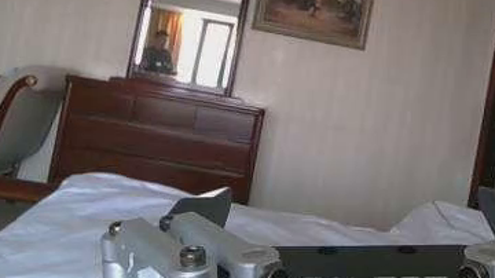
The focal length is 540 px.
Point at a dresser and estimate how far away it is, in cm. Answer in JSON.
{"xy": [134, 128], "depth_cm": 305.0}
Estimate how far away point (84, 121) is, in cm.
301.8
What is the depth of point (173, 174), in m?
3.074
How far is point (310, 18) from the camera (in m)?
3.642
